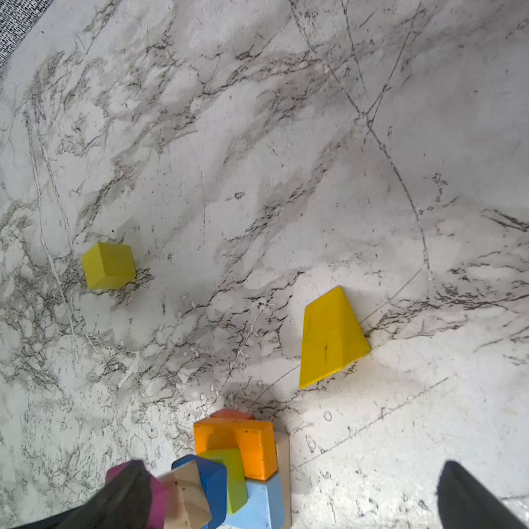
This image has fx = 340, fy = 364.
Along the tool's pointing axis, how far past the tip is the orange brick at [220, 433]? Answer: The orange brick at [220, 433] is 9.3 centimeters ahead.
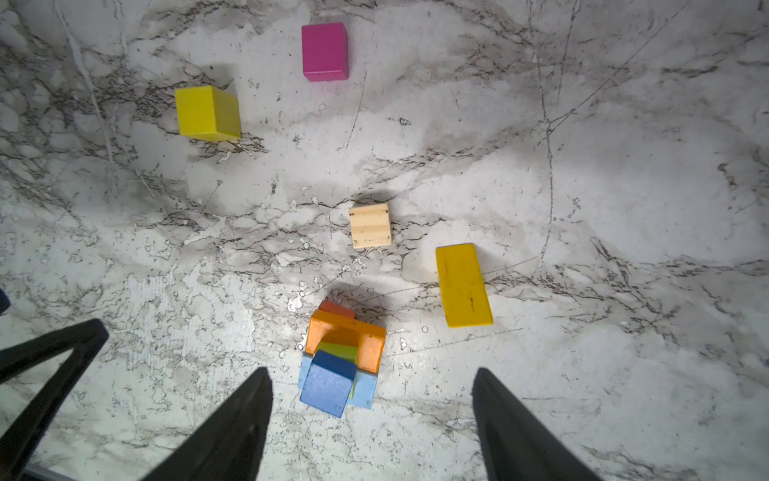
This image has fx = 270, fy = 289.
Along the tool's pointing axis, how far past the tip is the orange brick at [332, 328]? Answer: The orange brick at [332, 328] is 8.8 centimeters ahead.
